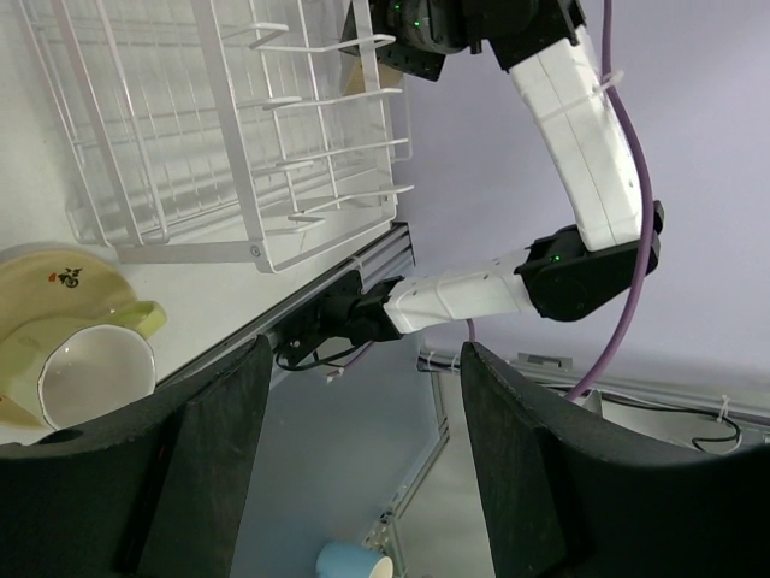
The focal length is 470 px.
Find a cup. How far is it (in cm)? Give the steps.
Pixel: (341, 560)
Edges: (317, 559), (390, 559)
Span in pixels = 390 − 317 = 73 px
Actual span ≈ 11.9 cm
Depth = focal length × actual span / span in pixels = 470 × 11.9 / 73 = 76.6 cm
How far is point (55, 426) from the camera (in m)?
0.308
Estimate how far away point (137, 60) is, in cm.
45.7
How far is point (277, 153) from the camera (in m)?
0.624
